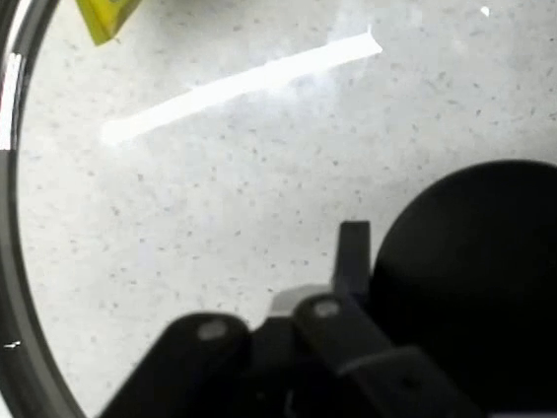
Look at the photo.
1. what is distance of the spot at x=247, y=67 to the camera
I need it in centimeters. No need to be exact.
32 centimeters
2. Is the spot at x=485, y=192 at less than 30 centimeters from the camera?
Yes
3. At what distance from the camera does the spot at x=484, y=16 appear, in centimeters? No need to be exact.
30 centimeters
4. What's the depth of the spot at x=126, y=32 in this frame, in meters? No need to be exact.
0.32 meters
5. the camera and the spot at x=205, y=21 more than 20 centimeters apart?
Yes
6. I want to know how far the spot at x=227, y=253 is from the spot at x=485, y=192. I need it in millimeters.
211 millimeters
